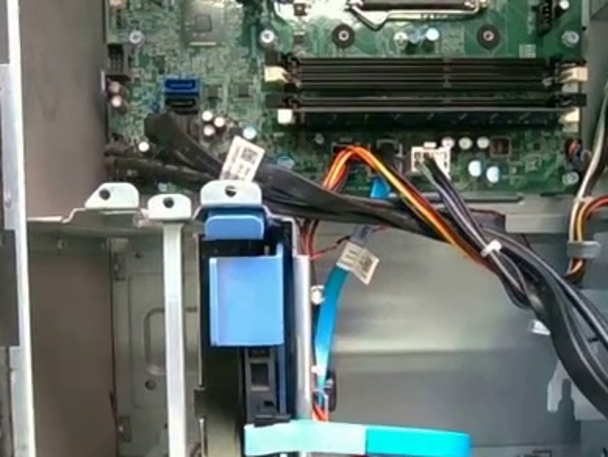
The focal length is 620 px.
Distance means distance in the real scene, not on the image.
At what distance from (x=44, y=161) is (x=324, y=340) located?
0.14 m

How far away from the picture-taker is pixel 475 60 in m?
0.32

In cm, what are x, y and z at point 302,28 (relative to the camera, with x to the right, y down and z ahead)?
(-0.1, -10.1, 32.8)

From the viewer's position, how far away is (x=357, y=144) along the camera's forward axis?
12.61 inches

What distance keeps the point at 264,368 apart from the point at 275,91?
6.94 inches

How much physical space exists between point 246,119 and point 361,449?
199 mm

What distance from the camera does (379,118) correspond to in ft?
1.01

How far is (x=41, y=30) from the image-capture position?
0.799 feet

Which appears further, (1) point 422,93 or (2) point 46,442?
(1) point 422,93

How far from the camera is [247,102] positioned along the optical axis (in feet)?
1.07

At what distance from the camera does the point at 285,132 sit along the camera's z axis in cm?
32.5

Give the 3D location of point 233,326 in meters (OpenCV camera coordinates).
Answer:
(-0.021, 0.029, 0.181)

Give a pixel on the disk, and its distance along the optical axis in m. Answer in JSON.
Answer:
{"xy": [249, 381], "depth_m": 0.185}

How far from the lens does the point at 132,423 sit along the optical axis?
329 millimetres

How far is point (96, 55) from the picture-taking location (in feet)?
1.03

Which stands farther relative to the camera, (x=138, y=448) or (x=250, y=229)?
(x=138, y=448)

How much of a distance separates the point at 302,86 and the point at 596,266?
0.17m

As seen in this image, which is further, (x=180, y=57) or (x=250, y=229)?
(x=180, y=57)
